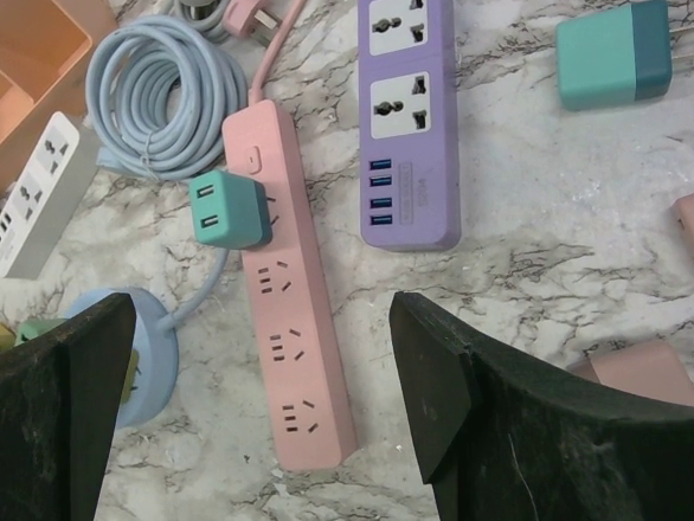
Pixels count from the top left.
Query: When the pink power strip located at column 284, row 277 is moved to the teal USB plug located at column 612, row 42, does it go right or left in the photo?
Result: Right
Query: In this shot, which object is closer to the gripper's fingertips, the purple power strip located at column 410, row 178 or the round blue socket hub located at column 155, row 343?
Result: The purple power strip
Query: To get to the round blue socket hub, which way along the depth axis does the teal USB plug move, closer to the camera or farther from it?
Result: Farther
